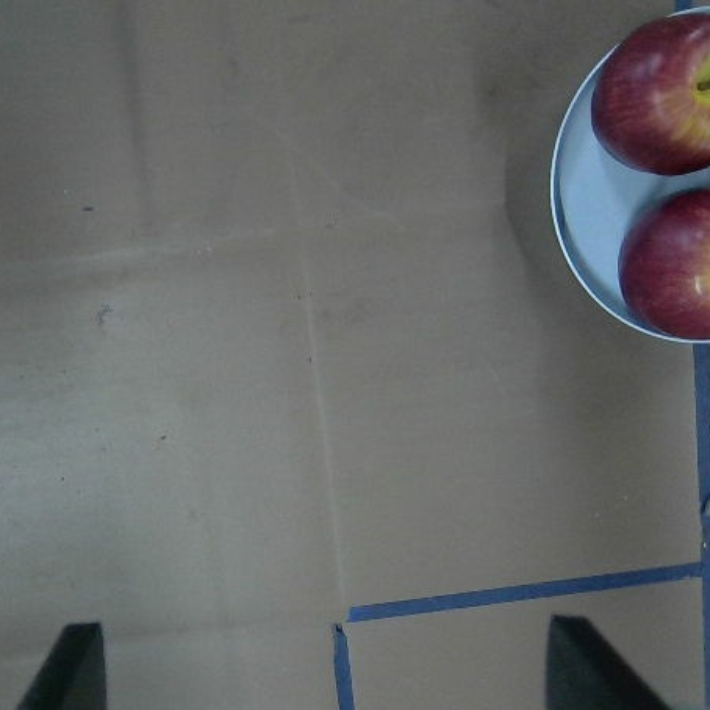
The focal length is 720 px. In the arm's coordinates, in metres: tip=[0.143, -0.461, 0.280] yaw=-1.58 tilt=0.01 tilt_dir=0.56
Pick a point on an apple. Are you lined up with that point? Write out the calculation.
Apple: pixel (693, 251)
Going straight down, the gripper lands at: (291, 431)
Error right in the image ≈ 0.201 m
Error up in the image ≈ 0.101 m
Image right, in the arm's axes = (cos(yaw), sin(yaw)) = (cos(-1.58), sin(-1.58)) = (-0.009, -1.000)
Image up, in the arm's axes = (-sin(yaw), cos(yaw)) = (1.000, -0.009)
Move = error right × image right + error up × image up = 0.201 × (-0.009, -1.000) + 0.101 × (1.000, -0.009) = (0.099, -0.202) m
New position = tip + move = (0.143, -0.461) + (0.099, -0.202) = (0.242, -0.663) m
Length of the move = √(0.099² + (-0.202)²) = 0.225 m
Lined up (within 0.02 m)? 0.225 ≥ 0.02, so no
